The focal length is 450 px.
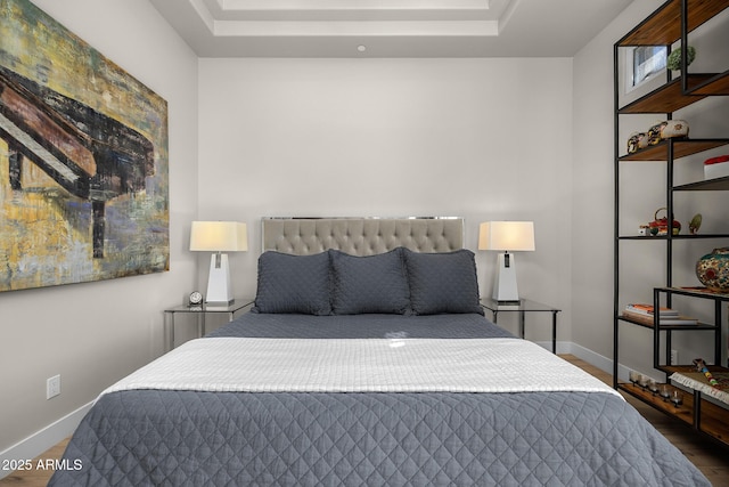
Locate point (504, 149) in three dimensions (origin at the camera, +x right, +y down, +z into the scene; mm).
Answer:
(1281, -857, 4117)

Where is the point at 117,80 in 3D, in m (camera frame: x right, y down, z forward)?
(-1.52, -1.00, 2.76)

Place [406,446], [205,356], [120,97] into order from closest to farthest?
[406,446], [205,356], [120,97]

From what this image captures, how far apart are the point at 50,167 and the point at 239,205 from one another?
197 centimetres

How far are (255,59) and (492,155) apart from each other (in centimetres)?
234

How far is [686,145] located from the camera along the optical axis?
8.27 feet

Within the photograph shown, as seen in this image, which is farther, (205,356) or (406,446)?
(205,356)

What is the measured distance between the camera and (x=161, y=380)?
5.09ft

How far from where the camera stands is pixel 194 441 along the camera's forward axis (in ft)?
4.44

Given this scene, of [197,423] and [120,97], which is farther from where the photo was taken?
[120,97]

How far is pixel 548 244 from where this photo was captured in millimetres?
4141

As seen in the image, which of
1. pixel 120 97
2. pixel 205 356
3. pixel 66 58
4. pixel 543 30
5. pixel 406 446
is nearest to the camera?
pixel 406 446

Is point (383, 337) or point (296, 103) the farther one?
point (296, 103)

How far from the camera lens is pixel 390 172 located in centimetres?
411

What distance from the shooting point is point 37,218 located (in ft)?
6.88

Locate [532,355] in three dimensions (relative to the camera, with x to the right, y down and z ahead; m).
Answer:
(0.70, 0.47, 1.88)

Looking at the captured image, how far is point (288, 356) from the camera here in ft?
6.22

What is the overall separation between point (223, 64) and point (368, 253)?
85.9 inches

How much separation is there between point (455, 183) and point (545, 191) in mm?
836

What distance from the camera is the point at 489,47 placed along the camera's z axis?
3.90 m

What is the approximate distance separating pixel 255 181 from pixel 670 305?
3309mm

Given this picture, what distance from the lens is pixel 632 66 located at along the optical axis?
3.24 metres

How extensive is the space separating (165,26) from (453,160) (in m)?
2.60
